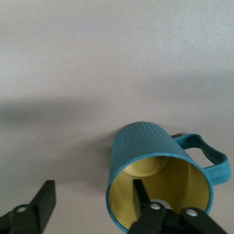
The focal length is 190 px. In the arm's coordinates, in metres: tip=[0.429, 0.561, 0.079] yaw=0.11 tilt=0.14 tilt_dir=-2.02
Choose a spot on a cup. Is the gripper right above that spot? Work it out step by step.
Cup: pixel (159, 171)
Going straight down, the gripper lands at: (101, 152)
Error right in the picture ≈ 0.069 m
Error up in the picture ≈ -0.020 m
Picture right, in the arm's axes = (cos(yaw), sin(yaw)) = (cos(0.11), sin(0.11)) = (0.994, 0.110)
Picture up, in the arm's axes = (-sin(yaw), cos(yaw)) = (-0.110, 0.994)
Move = error right × picture right + error up × picture up = 0.069 × (0.994, 0.110) + (-0.020) × (-0.110, 0.994) = (0.071, -0.012) m
New position = tip + move = (0.429, 0.561) + (0.071, -0.012) = (0.500, 0.549) m
Distance to move = √(0.071² + (-0.012)²) = 0.072 m
Lined up (within 0.02 m)? 0.072 ≥ 0.02, so no
